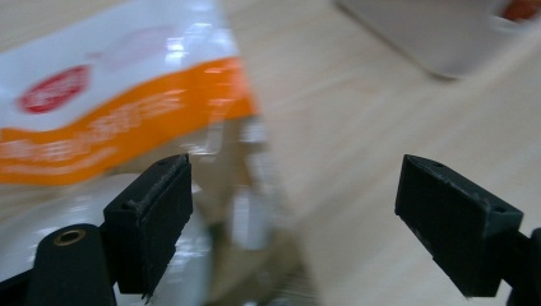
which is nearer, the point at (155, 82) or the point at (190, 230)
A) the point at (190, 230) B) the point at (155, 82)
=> A
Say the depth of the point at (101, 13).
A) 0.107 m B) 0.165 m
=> B
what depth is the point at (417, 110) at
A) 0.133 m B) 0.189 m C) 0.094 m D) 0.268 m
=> B
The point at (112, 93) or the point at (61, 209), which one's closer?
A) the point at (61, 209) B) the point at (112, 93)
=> A
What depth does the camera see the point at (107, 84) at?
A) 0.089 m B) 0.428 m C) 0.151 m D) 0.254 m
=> C
